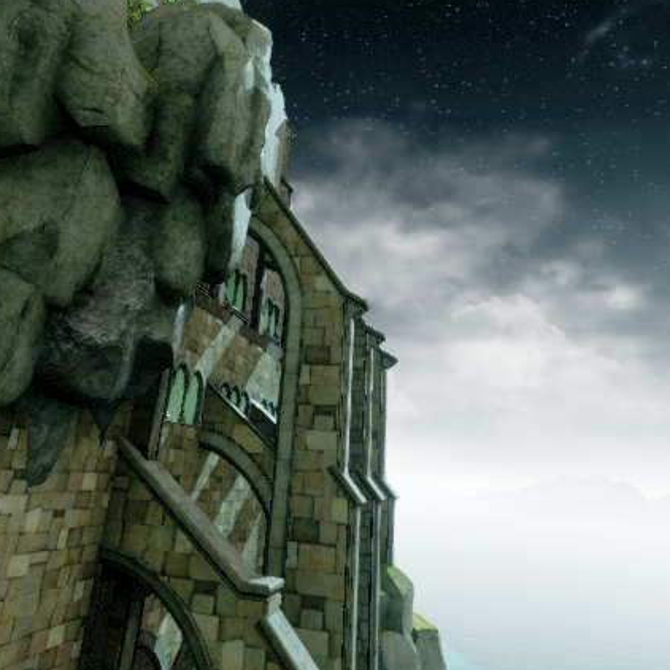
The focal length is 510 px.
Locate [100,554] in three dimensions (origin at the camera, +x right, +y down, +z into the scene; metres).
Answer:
(-5.76, 5.28, 12.92)

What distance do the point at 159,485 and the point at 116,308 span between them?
4.70m

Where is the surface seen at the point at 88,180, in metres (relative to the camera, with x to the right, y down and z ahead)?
(-5.21, -3.27, 10.11)

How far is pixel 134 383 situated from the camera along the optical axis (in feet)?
41.6

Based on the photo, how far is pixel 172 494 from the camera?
1296 cm

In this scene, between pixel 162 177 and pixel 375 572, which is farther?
pixel 375 572

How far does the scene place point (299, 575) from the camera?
52.1 ft

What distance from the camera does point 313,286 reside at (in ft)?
59.6

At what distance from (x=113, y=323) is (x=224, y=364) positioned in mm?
8867

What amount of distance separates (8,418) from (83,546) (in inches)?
158

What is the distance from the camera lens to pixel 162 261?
11605 millimetres

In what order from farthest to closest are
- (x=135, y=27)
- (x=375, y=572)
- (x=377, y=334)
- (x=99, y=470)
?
(x=377, y=334)
(x=375, y=572)
(x=135, y=27)
(x=99, y=470)

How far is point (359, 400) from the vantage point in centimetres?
2107

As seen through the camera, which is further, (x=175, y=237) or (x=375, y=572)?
(x=375, y=572)

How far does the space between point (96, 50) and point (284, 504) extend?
43.8 feet

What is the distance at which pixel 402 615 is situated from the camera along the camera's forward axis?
22.2 meters

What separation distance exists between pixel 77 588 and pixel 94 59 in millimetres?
11799

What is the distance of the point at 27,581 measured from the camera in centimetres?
1085

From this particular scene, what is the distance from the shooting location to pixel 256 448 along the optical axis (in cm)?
1717

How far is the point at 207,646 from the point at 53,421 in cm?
592

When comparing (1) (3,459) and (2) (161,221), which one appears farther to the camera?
(2) (161,221)

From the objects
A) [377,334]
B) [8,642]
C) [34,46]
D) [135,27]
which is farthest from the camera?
[377,334]

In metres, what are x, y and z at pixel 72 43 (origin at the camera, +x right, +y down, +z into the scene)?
(-5.49, -6.07, 9.65)
